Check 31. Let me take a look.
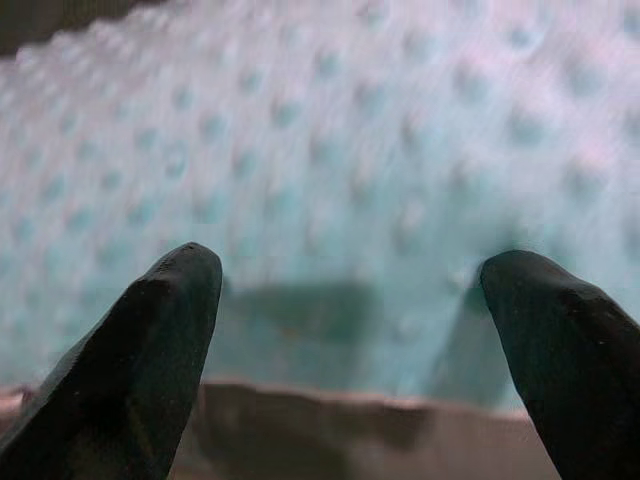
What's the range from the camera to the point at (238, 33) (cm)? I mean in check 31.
13.1 cm.

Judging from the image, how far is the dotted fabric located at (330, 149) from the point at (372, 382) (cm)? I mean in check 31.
6.8 cm.

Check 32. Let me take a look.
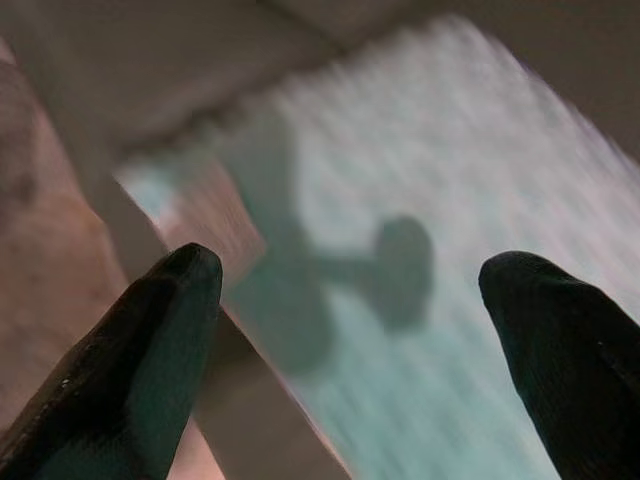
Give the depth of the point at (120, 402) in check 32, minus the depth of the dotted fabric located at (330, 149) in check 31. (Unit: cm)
-5.5 cm.

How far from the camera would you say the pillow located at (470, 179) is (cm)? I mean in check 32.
18.7 cm.

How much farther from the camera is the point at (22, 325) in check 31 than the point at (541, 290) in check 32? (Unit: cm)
6.2 cm.

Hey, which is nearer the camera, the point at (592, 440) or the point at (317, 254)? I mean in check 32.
The point at (592, 440).

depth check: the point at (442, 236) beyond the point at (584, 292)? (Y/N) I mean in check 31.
Y.

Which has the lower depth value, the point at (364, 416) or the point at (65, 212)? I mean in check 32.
The point at (364, 416).

